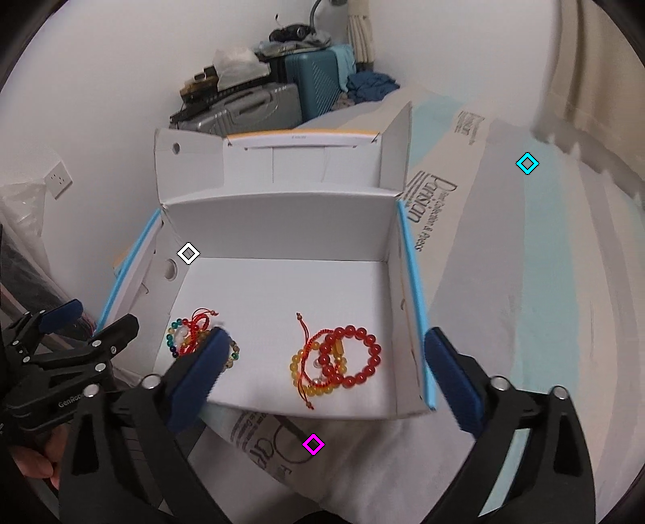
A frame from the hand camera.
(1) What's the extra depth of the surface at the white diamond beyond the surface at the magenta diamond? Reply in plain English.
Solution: Roughly 15.8 cm farther from the camera.
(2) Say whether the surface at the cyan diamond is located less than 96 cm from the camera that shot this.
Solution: yep
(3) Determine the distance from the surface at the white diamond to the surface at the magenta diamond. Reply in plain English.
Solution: Best guess: 34.9 cm.
